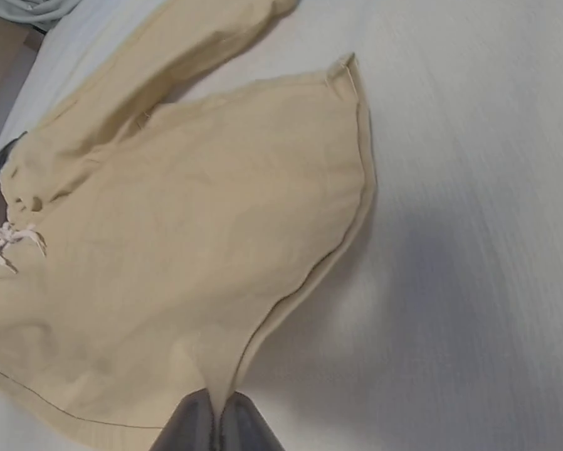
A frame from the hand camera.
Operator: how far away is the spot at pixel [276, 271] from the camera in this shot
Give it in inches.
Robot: About 6.3 in
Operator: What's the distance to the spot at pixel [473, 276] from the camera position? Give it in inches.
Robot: About 5.0 in
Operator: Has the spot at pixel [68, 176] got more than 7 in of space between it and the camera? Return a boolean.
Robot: True
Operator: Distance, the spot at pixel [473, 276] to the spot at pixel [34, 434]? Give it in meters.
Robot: About 0.380 m
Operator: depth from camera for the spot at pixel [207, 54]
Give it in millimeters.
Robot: About 246 mm
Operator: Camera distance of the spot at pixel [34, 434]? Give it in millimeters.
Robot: About 226 mm
